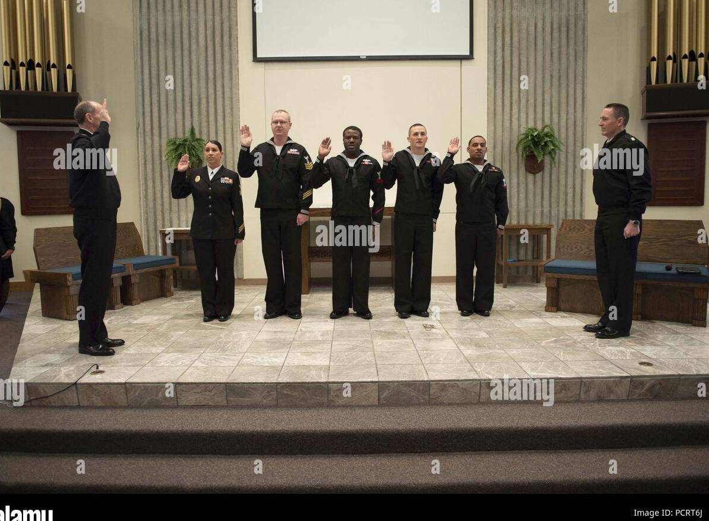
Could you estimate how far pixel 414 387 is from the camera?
10.3ft

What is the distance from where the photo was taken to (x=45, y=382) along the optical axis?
317 centimetres

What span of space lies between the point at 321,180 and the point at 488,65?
12.2ft

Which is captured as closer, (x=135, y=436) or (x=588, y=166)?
(x=135, y=436)

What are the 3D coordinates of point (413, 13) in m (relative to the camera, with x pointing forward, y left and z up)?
(7.03, -0.79, 3.31)

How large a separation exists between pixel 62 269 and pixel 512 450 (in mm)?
4548

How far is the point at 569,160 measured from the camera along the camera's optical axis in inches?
285

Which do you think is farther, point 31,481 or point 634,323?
point 634,323

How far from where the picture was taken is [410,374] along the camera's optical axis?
3.25 m

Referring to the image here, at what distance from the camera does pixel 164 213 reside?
725 cm

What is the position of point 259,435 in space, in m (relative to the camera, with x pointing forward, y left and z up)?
(2.85, 0.52, -0.96)

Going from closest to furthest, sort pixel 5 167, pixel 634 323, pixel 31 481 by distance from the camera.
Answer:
pixel 31 481 → pixel 634 323 → pixel 5 167

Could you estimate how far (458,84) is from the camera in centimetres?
716

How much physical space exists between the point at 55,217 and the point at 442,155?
5371mm

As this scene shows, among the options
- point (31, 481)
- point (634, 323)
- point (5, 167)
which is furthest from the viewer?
point (5, 167)

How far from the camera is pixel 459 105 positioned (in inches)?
283

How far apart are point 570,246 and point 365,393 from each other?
3.47 m

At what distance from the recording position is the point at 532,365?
135 inches

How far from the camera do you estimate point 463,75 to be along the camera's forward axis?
7.15m

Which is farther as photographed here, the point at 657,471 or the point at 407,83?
the point at 407,83

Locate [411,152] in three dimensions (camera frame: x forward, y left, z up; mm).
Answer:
(4852, -527, 1005)

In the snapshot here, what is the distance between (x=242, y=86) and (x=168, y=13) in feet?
4.52

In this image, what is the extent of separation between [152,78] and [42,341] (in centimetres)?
430
